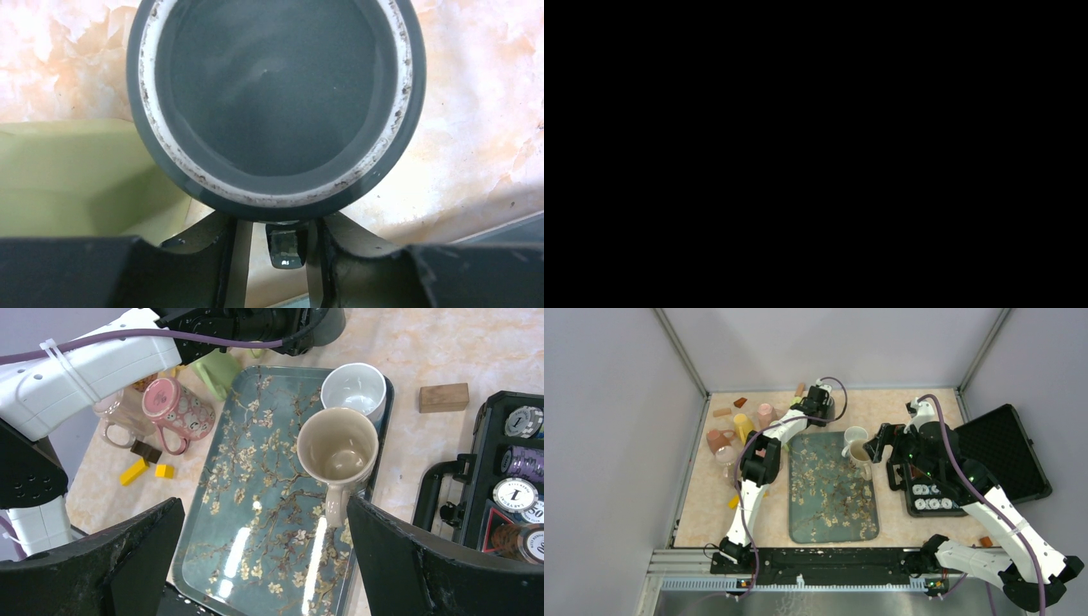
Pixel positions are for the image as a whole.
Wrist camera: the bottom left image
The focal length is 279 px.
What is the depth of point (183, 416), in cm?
50.1
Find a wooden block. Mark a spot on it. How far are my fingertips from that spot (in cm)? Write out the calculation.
Where the fingertips would meet: at (264, 502), depth ≈ 14.9 cm
Wooden block: at (444, 397), depth ≈ 39.6 cm
Ahead = object depth - fingertip depth = 39.6 - 14.9 = 24.7 cm
Right of the fingertips ≈ 25.2 cm
Down from the fingertips ≈ -11.6 cm
Total distance = sqrt(ahead^2 + right^2 + down^2) = sqrt(24.7^2 + 25.2^2 + (-11.6)^2) = 37.1 cm
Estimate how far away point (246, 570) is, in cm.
46.3
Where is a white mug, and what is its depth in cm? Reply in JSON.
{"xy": [354, 388], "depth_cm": 42.9}
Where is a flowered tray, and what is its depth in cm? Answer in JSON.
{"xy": [256, 501], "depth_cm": 48.7}
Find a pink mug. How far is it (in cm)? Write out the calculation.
Location: (176, 404)
Edge pixels: (154, 380), (197, 440)
Span in pixels = sqrt((197 - 154)^2 + (440 - 380)^2) = 74 px
Physical span ≈ 13.6 cm
Distance = focal length * physical span / span in pixels = 279 * 13.6 / 74 = 51.3 cm
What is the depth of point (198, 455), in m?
0.57
